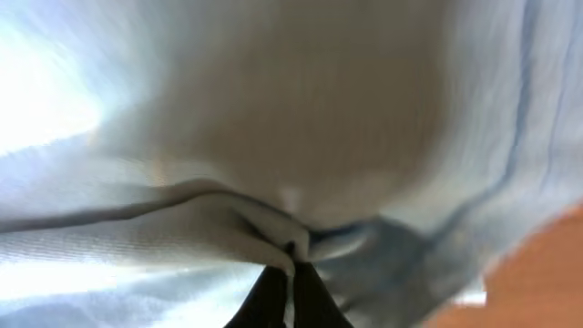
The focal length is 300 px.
Measure how far the T-shirt at pixel [272, 108] is from the gripper's fingertips. In millimetres, please.
52
